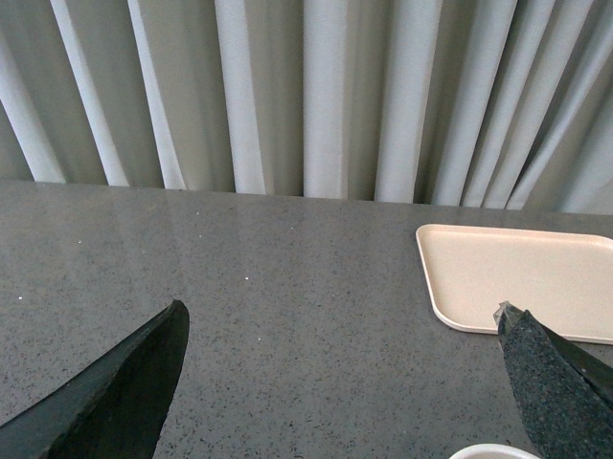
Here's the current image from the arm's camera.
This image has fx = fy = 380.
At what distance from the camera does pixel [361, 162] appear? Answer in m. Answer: 0.682 m.
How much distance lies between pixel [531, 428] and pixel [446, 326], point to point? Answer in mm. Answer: 361 mm.
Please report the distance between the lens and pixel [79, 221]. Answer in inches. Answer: 24.5 in.
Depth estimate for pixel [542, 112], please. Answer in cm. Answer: 57.5 cm.
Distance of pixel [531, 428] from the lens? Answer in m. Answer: 0.087 m.
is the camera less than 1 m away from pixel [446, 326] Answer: Yes.
